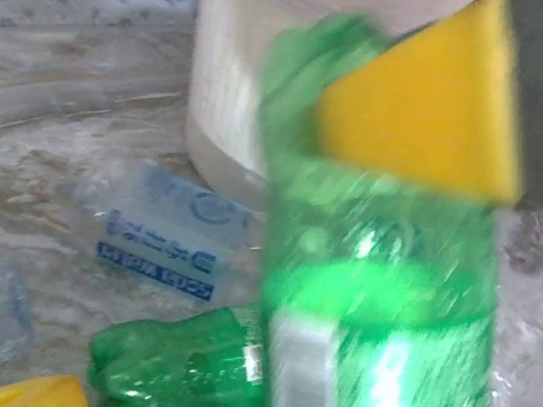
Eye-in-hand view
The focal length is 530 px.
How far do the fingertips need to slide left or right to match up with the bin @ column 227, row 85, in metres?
From here, 0.076 metres to the left.
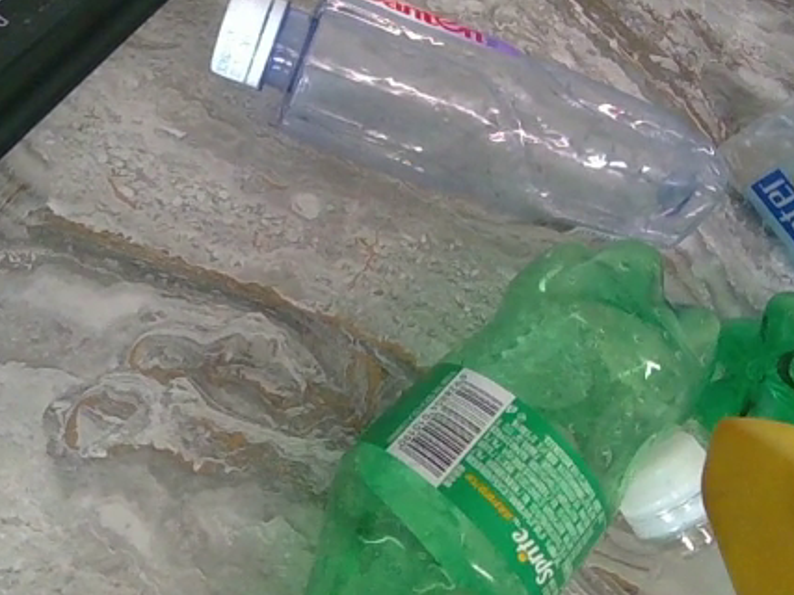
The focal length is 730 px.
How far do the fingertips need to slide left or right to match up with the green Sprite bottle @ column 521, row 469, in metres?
From here, 0.044 metres to the right.
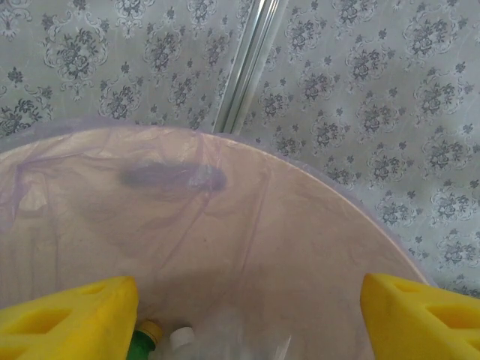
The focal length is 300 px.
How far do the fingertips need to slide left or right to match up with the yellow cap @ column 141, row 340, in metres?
From here, 0.122 metres to the left.
